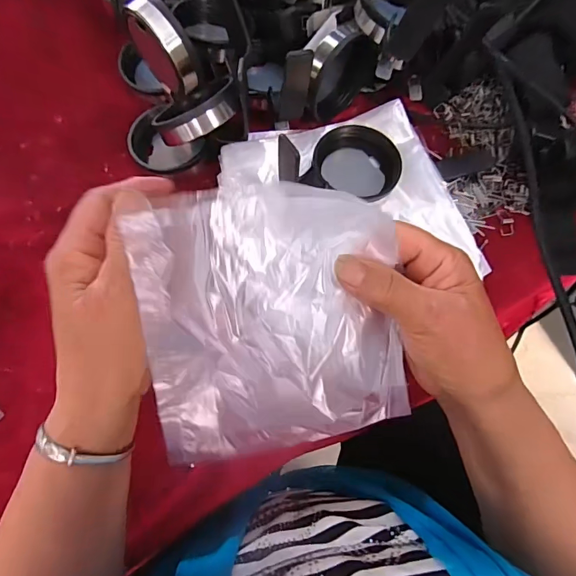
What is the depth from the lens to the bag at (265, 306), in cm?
23.5
